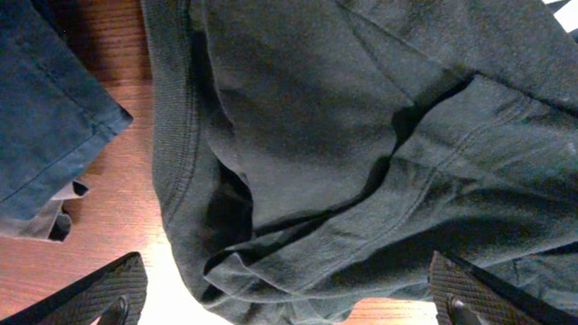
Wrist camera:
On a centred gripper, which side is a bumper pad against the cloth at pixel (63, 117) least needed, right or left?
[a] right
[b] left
[a] right
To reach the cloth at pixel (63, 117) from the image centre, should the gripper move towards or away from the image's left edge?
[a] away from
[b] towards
[b] towards
